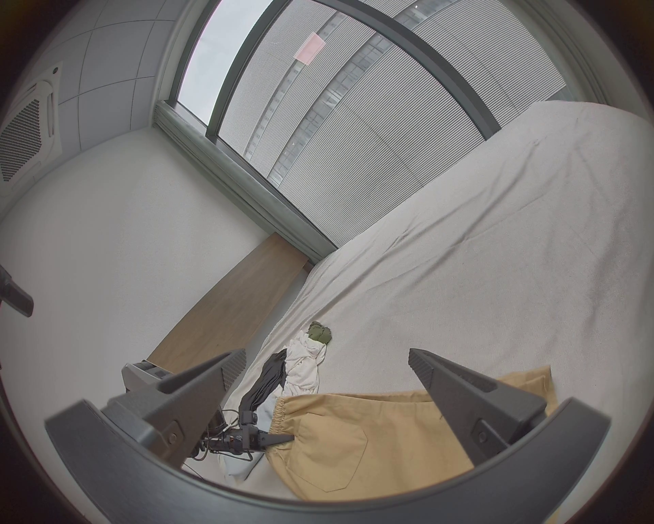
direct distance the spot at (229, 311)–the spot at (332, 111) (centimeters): 141
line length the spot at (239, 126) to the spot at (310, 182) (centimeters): 80
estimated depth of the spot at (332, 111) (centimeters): 90
